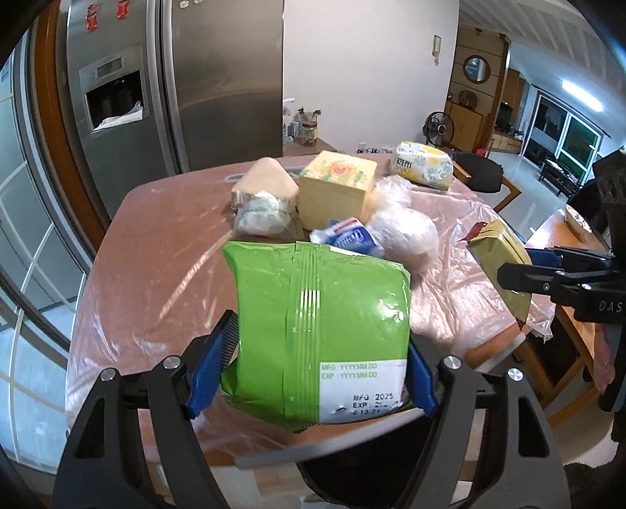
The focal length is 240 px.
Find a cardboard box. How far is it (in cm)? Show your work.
Position in the image: (335, 183)
Opposite edges: (299, 187), (365, 199)
Span in the image = sqrt((365 - 299)^2 + (199 - 187)^2) = 67 px
Physical span: about 7.2 cm
Depth = focal length * physical span / span in the image = 240 * 7.2 / 67 = 25.8 cm
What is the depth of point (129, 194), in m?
0.358
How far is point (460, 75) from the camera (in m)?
2.482
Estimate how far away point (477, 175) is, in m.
1.045
